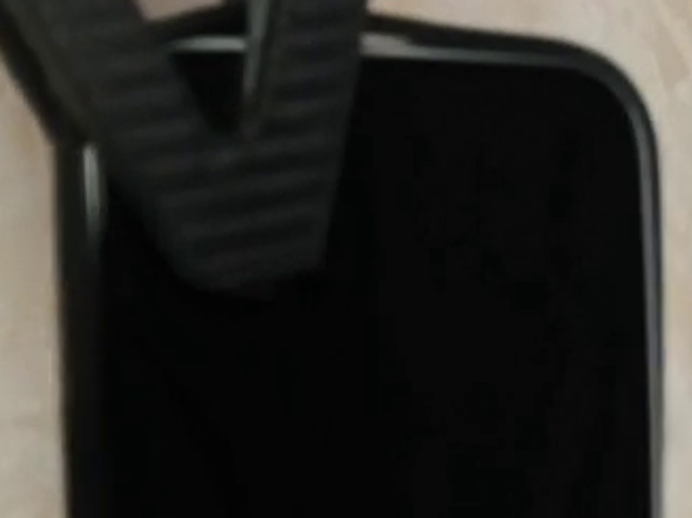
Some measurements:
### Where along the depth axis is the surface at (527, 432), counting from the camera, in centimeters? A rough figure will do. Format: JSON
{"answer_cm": 13}

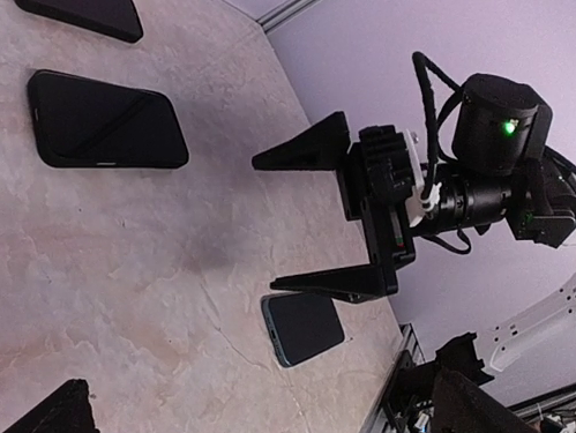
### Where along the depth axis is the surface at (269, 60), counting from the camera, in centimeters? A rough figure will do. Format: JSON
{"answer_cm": 74}

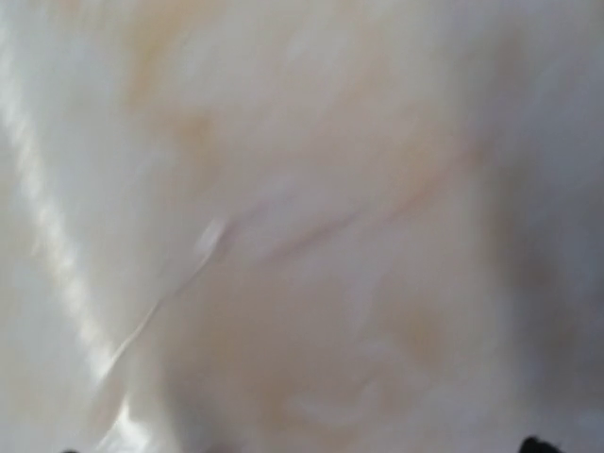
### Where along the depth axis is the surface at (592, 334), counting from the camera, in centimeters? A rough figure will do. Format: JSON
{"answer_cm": 14}

